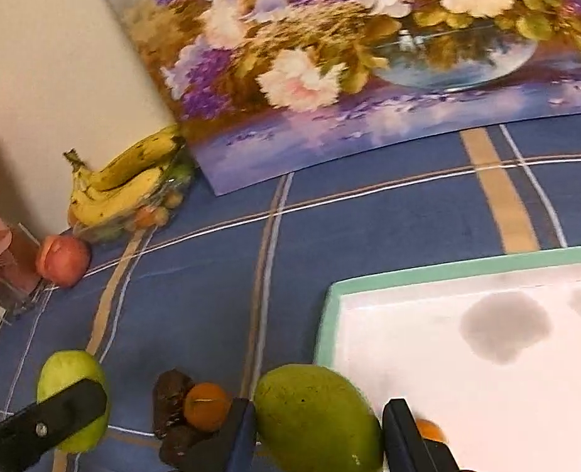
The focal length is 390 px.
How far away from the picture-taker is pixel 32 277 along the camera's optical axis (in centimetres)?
56.2

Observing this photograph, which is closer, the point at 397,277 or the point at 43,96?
the point at 397,277

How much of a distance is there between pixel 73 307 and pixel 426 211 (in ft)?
1.530

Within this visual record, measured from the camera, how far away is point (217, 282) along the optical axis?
35.9cm

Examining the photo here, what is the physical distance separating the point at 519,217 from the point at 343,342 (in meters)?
0.163

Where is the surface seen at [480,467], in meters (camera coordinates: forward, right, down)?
(0.161, 0.103, 0.121)

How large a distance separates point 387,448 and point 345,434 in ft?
0.044

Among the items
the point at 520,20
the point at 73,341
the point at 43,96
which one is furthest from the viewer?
the point at 43,96

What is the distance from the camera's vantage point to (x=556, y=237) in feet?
0.750

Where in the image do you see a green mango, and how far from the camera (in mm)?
[318, 427], 102 mm

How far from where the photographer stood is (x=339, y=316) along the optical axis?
25.6cm

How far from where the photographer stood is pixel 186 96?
0.405 meters

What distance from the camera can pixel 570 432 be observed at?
14.9 centimetres

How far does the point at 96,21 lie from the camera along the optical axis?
40.8 cm

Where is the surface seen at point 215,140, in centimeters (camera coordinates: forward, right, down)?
(43.1, -8.6, -11.2)

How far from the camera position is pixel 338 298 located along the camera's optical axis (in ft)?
0.848

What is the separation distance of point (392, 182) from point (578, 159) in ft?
0.591

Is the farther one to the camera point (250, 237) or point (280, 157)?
point (280, 157)
